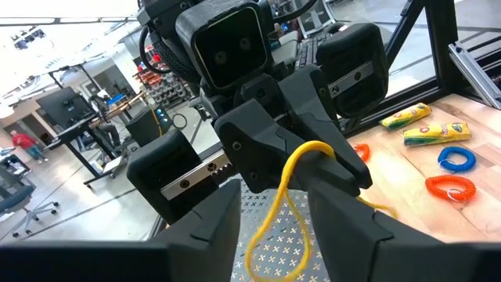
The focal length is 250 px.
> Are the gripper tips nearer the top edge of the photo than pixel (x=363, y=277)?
Yes.
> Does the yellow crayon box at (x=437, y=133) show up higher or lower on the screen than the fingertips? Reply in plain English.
The yellow crayon box at (x=437, y=133) is higher in the picture.
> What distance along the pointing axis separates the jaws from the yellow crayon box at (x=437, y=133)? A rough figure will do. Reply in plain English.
Still 32 cm.
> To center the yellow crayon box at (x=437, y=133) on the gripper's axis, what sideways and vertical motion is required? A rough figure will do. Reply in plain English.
The gripper should go 31 cm to the right and 8 cm down.
